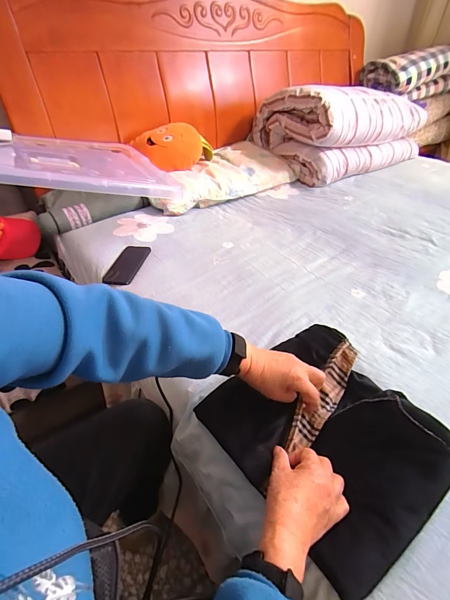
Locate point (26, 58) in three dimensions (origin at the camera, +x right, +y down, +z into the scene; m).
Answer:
(-0.640, -0.778, 1.026)

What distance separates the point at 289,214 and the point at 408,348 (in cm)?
67.3

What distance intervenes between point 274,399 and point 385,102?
4.736ft

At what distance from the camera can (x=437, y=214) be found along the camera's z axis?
112.3cm

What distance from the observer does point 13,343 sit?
266mm

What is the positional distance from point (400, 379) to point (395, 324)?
15.3 cm

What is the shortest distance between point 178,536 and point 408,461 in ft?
2.16

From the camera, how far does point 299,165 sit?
139.3cm

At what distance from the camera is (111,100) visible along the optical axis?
121.6cm

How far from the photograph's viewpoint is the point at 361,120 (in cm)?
129.1

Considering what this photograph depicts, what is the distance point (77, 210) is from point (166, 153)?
0.40m

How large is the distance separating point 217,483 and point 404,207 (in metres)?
1.13

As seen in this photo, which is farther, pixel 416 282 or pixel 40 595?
pixel 416 282

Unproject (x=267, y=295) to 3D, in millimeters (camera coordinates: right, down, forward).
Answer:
(104, -11, 770)

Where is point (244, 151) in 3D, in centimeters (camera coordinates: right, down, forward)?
(8.5, -66.1, 141.5)

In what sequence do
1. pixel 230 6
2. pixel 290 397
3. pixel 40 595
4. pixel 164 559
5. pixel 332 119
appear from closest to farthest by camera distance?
pixel 40 595 → pixel 290 397 → pixel 164 559 → pixel 332 119 → pixel 230 6

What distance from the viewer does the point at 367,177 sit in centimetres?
142.0

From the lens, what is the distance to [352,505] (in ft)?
1.27

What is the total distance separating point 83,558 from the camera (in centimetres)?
26.5

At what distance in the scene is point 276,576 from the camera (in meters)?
0.29

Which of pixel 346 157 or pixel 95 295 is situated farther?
pixel 346 157

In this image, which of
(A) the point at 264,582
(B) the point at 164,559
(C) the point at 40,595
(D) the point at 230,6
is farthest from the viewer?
(D) the point at 230,6

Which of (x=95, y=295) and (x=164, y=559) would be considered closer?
(x=95, y=295)
